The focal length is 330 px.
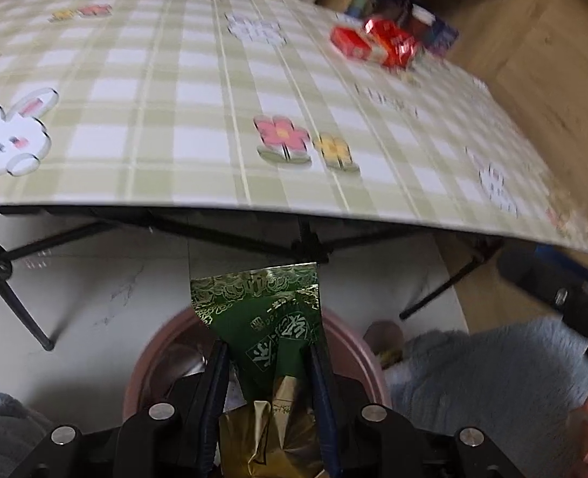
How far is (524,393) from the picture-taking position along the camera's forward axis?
24.5 cm

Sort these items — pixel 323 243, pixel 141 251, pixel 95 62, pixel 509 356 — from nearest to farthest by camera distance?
pixel 95 62 → pixel 509 356 → pixel 323 243 → pixel 141 251

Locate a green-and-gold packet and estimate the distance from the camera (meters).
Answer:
(269,338), 0.115 meters

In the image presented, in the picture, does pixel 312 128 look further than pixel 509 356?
No

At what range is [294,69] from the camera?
1.008ft

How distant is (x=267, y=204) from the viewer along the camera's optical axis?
0.612 feet

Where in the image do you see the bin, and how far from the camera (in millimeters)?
(355, 343), 336 millimeters

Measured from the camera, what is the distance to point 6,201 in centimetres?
12.5

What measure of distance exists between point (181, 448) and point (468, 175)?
362 millimetres

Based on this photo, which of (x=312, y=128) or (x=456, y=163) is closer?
(x=312, y=128)

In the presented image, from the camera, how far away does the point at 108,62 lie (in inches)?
8.62

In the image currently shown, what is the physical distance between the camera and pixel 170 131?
193 millimetres

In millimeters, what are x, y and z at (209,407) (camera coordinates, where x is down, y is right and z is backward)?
(44, -22, -77)

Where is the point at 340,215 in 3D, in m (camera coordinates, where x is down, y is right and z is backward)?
(-0.015, 0.029, -0.205)

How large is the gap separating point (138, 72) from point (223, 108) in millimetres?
82

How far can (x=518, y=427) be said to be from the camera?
0.222m

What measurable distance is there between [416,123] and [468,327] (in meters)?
0.787

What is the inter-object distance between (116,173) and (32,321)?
1.335ft

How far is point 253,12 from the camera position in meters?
0.395
